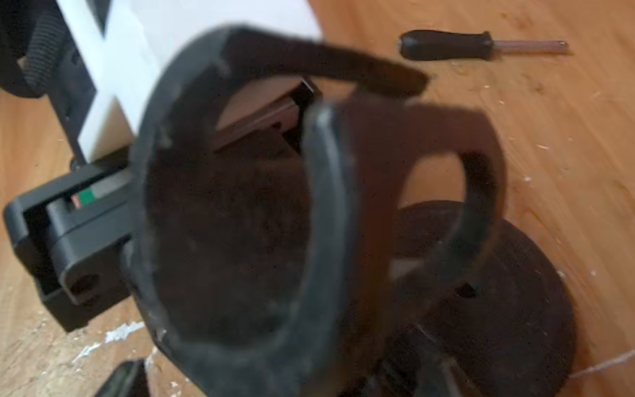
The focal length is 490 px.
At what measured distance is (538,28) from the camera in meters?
0.44

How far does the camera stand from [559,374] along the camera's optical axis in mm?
253

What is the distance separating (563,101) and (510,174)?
0.09 metres

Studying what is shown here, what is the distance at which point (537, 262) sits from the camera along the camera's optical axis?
28.2 cm

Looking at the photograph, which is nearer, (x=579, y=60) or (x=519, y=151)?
(x=519, y=151)

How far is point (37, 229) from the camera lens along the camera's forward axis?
0.13 meters

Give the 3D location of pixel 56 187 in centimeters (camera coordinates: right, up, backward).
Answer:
(-7.3, 0.3, -13.2)

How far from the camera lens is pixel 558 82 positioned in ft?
1.30

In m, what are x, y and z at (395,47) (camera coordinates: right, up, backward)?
(0.068, 0.126, -0.420)

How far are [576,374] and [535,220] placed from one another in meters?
0.09

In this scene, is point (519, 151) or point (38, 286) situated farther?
point (519, 151)

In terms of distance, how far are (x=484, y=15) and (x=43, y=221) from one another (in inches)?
17.00

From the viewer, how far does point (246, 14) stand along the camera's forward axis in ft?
0.24

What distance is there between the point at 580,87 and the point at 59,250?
39.6cm

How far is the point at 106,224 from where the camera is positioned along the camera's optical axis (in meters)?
0.13

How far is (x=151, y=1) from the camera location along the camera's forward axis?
0.225ft

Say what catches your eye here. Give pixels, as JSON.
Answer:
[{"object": "microphone stand", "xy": [262, 257]}]
